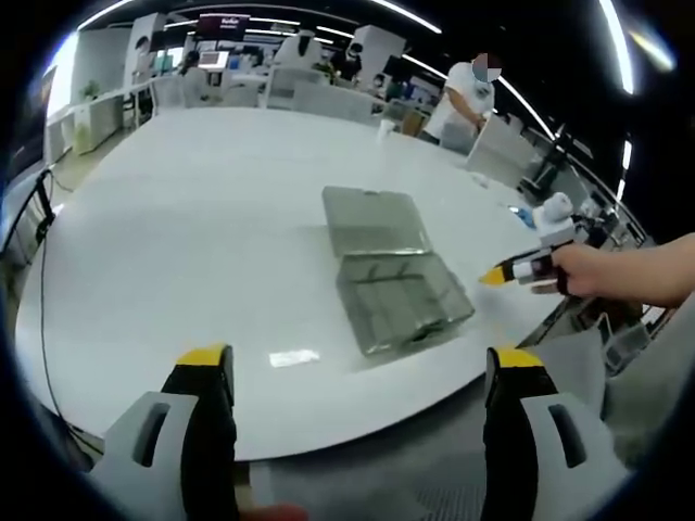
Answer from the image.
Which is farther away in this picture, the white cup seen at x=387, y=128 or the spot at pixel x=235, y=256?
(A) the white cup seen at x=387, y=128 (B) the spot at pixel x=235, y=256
A
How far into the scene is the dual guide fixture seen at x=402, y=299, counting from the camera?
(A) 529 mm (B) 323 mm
B
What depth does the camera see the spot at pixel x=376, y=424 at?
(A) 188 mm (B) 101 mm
A
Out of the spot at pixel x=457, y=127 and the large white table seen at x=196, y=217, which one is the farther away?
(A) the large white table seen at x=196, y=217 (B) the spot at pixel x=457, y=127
B
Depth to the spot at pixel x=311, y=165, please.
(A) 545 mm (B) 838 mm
A
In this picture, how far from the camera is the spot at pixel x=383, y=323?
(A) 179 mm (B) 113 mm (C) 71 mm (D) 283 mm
D
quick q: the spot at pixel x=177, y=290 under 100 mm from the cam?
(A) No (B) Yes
A
